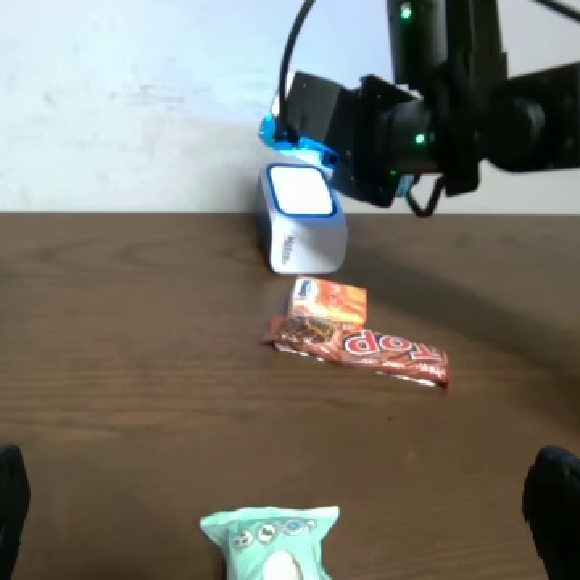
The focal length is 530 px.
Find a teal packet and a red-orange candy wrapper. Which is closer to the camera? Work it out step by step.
Teal packet: pixel (266, 538), depth ≈ 30.2 cm
Red-orange candy wrapper: pixel (306, 335), depth ≈ 48.2 cm
Compare the depths: 30.2 < 48.2
Closer to the camera: teal packet
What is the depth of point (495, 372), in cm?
49.9
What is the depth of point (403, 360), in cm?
47.5
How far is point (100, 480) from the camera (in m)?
0.347
